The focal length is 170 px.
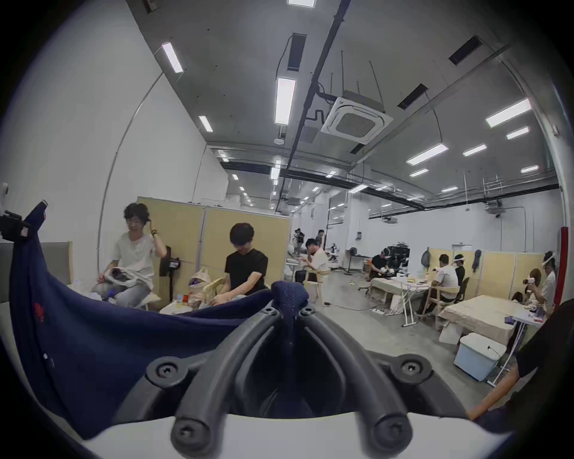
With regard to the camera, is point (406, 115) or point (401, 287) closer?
point (401, 287)

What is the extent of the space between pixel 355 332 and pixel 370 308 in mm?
1225

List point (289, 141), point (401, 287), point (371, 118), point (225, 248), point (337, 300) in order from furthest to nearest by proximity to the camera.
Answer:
point (289, 141) > point (337, 300) > point (401, 287) > point (371, 118) > point (225, 248)

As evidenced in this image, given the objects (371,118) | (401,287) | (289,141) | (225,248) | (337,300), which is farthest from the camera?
(289,141)

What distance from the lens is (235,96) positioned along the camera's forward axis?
410.1cm

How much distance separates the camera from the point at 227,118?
5275mm

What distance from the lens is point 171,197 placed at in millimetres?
2516

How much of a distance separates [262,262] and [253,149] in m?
6.559

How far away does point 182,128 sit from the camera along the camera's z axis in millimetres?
2296

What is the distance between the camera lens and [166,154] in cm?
207.5

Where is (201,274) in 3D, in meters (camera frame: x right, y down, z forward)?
(-0.949, 0.492, 1.687)

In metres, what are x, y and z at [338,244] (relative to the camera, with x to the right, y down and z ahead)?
(2.408, 0.702, 7.732)

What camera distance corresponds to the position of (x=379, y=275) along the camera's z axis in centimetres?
380.2

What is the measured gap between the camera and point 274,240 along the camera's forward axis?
5.893 feet

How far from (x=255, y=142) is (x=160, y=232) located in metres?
6.488

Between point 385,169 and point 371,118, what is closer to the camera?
point 371,118

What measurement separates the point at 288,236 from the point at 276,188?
5.732 metres

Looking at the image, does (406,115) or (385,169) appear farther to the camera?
(385,169)

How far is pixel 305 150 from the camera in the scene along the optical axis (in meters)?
7.241

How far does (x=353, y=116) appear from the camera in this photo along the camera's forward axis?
7.682 feet

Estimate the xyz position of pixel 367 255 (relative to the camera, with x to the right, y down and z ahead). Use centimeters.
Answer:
(378.7, 122.7, 740.1)

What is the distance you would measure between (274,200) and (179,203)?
5.593 meters

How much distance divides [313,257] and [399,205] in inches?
298.04
